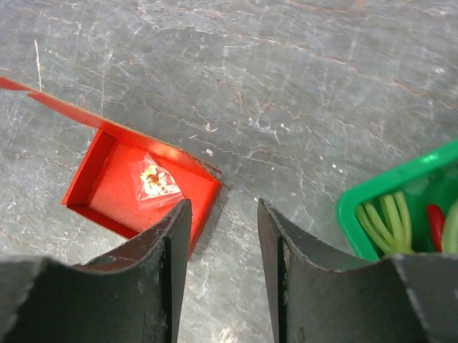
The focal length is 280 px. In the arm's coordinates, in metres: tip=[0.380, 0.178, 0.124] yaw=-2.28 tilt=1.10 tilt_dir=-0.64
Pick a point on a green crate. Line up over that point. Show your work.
Green crate: at (434, 166)
Spot straight below the gripper: (240, 216)
Offset right in the picture ≈ 0.136 m
Offset up in the picture ≈ 0.029 m
Picture right, in the arm's axes = (cos(yaw), sin(yaw)) = (cos(-2.28), sin(-2.28)) = (-0.651, -0.759)
Picture up, in the arm's axes = (-sin(yaw), cos(yaw)) = (0.759, -0.651)
Move = offset right × picture right + offset up × picture up = 0.136 × (-0.651, -0.759) + 0.029 × (0.759, -0.651) = (-0.067, -0.122) m
Goal = tip + move = (0.380, 0.178) + (-0.067, -0.122) = (0.313, 0.056) m
Length of the move = √((-0.067)² + (-0.122)²) = 0.139 m
Already lined up (within 0.02 m)? 0.139 ≥ 0.02, so no
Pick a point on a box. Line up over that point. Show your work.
Box: at (101, 193)
Spot straight below the gripper: (240, 216)
Offset right in the picture ≈ -0.139 m
Offset up in the picture ≈ 0.024 m
Picture right, in the arm's axes = (cos(yaw), sin(yaw)) = (cos(-2.28), sin(-2.28)) = (-0.651, -0.759)
Picture up, in the arm's axes = (-sin(yaw), cos(yaw)) = (0.759, -0.651)
Move = offset right × picture right + offset up × picture up = -0.139 × (-0.651, -0.759) + 0.024 × (0.759, -0.651) = (0.109, 0.090) m
Goal = tip + move = (0.380, 0.178) + (0.109, 0.090) = (0.489, 0.268) m
Length of the move = √(0.109² + 0.090²) = 0.141 m
Already lined up (within 0.02 m)? 0.141 ≥ 0.02, so no
